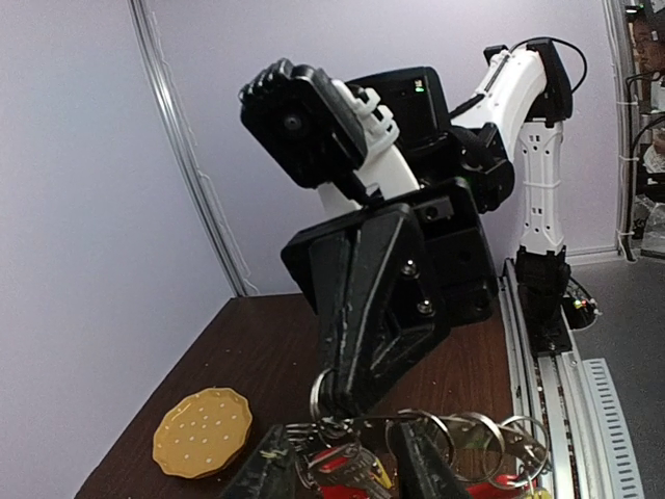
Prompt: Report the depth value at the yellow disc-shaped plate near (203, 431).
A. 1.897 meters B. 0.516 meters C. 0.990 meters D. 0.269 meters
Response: B. 0.516 meters

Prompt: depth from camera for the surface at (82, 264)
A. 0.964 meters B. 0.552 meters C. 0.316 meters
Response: B. 0.552 meters

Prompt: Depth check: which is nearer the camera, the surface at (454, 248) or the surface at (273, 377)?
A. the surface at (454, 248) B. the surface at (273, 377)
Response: A. the surface at (454, 248)

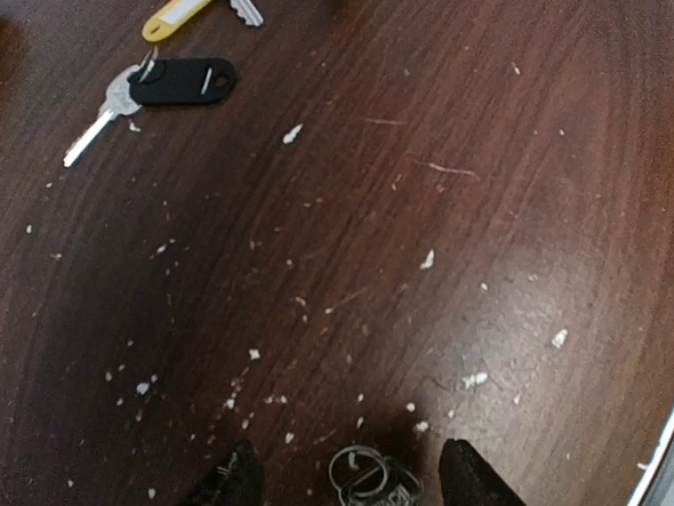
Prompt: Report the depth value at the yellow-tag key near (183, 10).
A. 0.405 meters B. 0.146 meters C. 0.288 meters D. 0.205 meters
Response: B. 0.146 meters

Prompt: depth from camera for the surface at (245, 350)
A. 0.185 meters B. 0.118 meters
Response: B. 0.118 meters

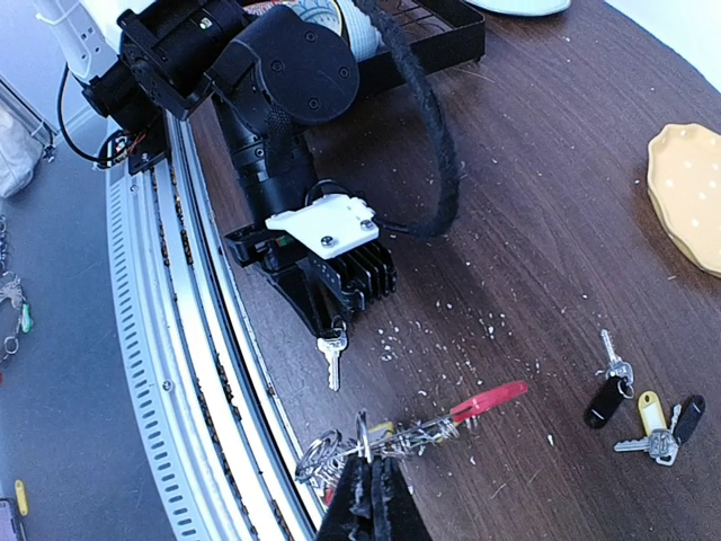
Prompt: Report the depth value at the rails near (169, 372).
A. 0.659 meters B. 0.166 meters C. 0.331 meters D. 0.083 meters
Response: C. 0.331 meters

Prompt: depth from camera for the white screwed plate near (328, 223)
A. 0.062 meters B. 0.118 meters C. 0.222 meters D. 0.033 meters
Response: C. 0.222 meters

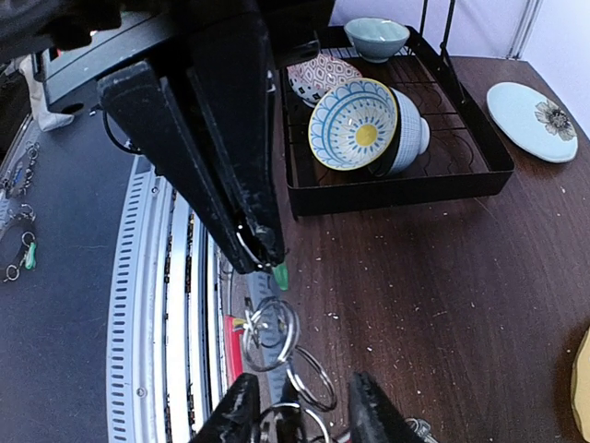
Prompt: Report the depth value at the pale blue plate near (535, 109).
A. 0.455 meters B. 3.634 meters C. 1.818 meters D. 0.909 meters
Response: A. 0.455 meters

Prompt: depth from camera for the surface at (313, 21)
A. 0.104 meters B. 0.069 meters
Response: A. 0.104 meters

